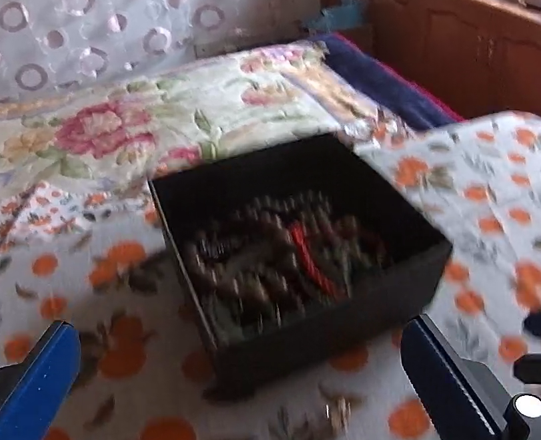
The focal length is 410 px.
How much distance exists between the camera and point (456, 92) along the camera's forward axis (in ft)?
4.93

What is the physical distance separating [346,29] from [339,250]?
5.802 ft

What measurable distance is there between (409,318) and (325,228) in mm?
81

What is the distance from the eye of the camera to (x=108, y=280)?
0.25 m

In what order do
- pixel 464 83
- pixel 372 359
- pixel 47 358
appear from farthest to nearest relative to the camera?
pixel 464 83, pixel 372 359, pixel 47 358

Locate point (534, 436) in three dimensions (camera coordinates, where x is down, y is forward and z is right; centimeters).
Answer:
(4.2, 5.9, 5.2)

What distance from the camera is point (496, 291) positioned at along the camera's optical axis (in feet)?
0.77

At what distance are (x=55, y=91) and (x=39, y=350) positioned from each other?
80.93 inches

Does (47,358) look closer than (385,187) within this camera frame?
Yes

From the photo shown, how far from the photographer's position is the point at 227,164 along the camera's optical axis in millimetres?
256

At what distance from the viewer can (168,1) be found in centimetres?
175.8

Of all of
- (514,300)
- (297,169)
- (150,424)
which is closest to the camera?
(150,424)

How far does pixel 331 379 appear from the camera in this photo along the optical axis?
0.20 m

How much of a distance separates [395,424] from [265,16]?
214.2cm

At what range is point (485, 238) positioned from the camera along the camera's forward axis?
0.890ft

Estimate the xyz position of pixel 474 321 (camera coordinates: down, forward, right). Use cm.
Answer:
(6.1, 22.0, 12.3)

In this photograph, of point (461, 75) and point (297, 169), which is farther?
point (461, 75)

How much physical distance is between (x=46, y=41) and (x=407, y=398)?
202.1 centimetres

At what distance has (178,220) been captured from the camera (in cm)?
25.6

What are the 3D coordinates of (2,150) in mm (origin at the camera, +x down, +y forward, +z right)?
(-182, 916, -713)

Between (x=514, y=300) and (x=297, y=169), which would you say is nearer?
(x=514, y=300)

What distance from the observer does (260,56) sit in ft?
4.26

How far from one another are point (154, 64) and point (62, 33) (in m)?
0.51
